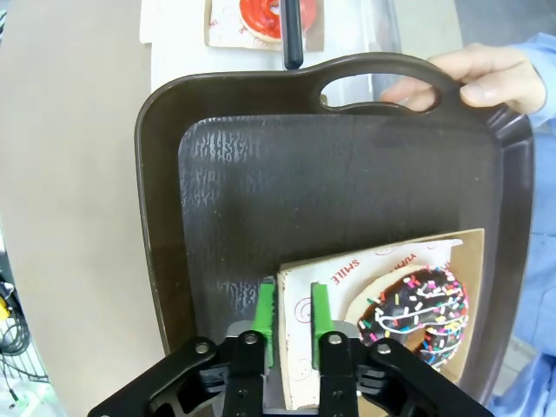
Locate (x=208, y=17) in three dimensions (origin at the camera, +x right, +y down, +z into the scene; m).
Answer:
(-0.089, -0.248, 0.331)

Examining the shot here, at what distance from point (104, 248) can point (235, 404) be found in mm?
365

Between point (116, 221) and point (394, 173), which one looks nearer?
point (394, 173)

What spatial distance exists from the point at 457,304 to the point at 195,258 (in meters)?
0.160

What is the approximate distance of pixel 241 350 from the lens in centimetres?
9.6

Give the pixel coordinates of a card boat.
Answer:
(321, 270)

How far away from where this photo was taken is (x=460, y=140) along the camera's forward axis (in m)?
0.217

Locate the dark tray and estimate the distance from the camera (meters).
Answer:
(261, 174), 0.186 meters

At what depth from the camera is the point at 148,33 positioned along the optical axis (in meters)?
0.312

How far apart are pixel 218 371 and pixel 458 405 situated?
0.075 metres

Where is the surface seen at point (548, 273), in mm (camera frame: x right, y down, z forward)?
(443, 93, 373)

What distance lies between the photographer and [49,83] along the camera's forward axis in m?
0.314

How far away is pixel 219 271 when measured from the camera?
0.190 m

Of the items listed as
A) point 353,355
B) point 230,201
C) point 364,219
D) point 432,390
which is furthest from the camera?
point 364,219

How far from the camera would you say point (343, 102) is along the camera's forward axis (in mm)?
381

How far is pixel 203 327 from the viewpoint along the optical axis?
19.9cm

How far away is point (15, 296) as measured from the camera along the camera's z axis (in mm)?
455

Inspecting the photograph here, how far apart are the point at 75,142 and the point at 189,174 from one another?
0.273m

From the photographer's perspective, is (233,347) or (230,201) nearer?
(233,347)
